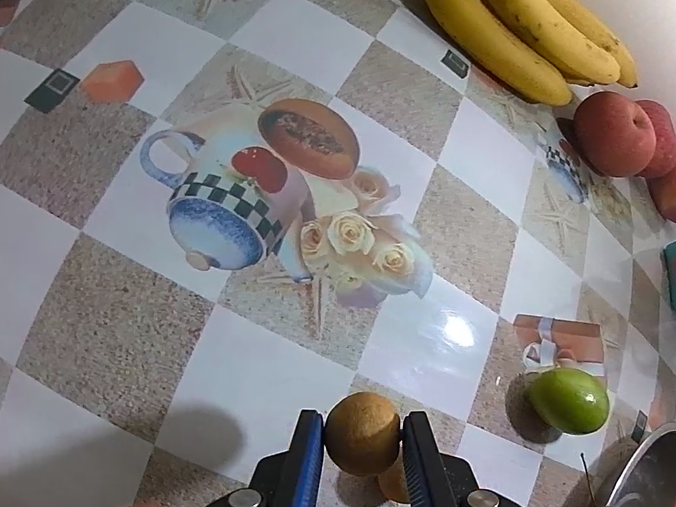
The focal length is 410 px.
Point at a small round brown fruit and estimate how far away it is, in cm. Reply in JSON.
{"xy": [363, 421], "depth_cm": 11.6}
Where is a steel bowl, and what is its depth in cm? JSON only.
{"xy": [659, 484], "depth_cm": 27.8}
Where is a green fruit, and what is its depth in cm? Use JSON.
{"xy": [571, 400], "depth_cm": 19.5}
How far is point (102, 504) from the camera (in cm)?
12.4
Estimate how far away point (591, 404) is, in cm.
19.6
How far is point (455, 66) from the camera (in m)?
0.234
